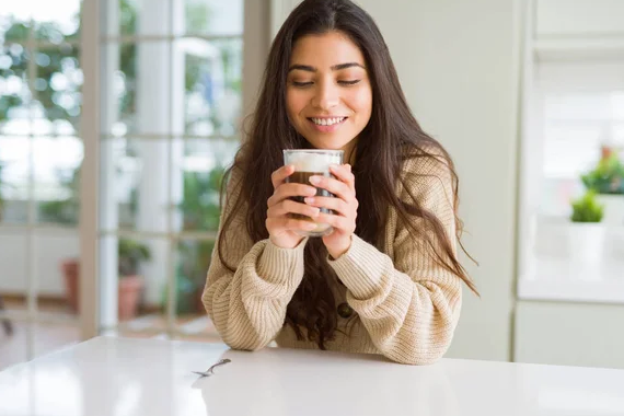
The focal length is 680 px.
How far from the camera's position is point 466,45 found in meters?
2.25

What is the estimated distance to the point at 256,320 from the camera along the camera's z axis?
1369 millimetres

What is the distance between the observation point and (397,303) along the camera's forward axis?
4.20 ft

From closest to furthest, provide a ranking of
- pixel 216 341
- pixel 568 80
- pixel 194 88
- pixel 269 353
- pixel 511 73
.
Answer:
pixel 269 353, pixel 511 73, pixel 568 80, pixel 216 341, pixel 194 88

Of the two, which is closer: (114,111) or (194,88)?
(114,111)

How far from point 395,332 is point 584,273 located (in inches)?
52.7

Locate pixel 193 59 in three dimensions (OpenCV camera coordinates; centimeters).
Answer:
(-99, -123, 567)

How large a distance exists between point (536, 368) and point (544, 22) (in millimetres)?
1550

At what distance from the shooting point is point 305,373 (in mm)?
1165

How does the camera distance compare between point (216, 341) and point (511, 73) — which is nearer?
point (511, 73)

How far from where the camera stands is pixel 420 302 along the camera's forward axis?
133cm

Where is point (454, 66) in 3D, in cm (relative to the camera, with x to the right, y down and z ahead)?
(47, -47, 226)

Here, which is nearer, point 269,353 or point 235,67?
point 269,353

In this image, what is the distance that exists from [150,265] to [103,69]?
364 cm

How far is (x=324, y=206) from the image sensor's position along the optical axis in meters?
1.15

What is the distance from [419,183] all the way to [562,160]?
1554 millimetres

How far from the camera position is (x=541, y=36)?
7.45 feet

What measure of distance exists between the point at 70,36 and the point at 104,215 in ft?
11.3

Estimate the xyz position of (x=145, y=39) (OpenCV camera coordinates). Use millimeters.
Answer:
(-712, -716, 2910)

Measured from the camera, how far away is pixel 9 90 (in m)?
6.12

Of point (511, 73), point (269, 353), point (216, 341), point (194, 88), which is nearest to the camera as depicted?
point (269, 353)

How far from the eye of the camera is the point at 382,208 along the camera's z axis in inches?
60.4

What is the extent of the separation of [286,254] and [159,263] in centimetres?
525
